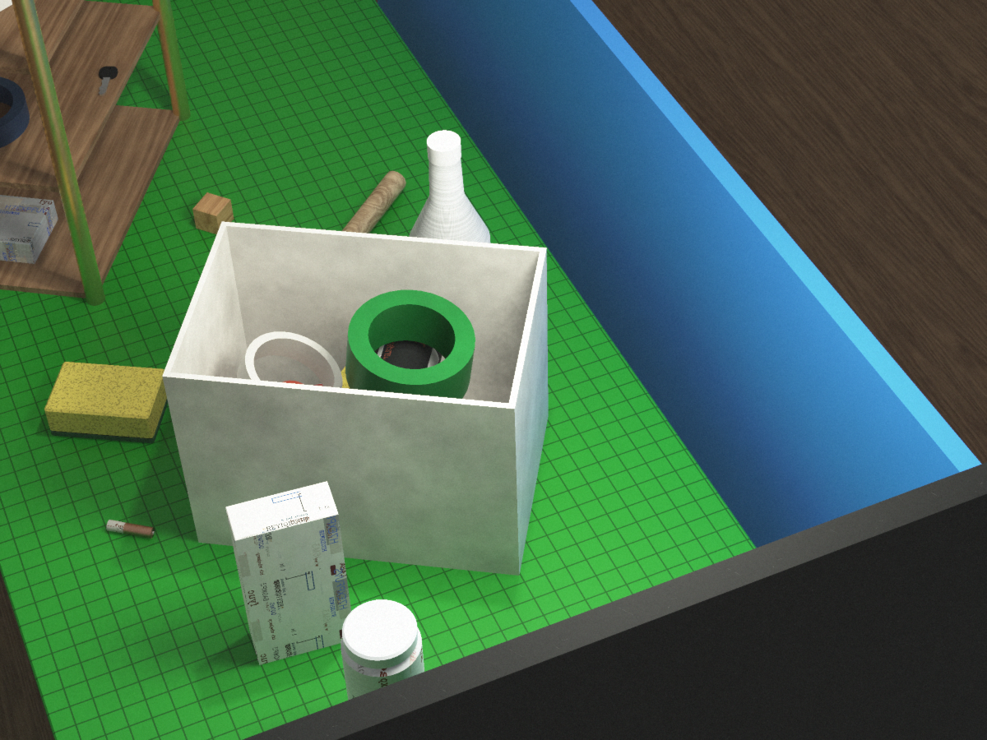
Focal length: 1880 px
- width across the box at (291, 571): 0.09 m
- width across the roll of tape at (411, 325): 0.11 m
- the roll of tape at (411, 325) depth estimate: 1.68 m
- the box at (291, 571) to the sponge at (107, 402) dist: 0.35 m
